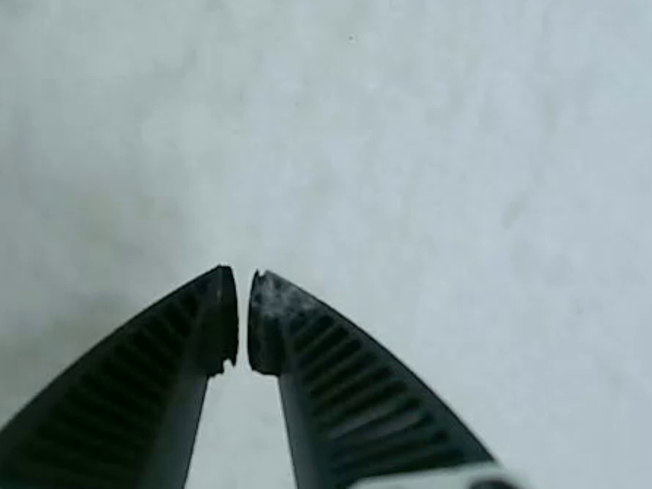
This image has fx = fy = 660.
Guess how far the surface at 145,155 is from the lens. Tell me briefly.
Somewhere near 16.2 centimetres.
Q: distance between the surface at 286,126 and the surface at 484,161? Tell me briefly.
Around 7.0 centimetres, point to point.
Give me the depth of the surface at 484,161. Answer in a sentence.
The surface at 484,161 sits about 21.3 centimetres away.
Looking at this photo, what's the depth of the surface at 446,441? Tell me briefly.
Looks like 9.2 centimetres.
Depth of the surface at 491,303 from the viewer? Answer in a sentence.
The camera is 21.8 centimetres from the surface at 491,303.
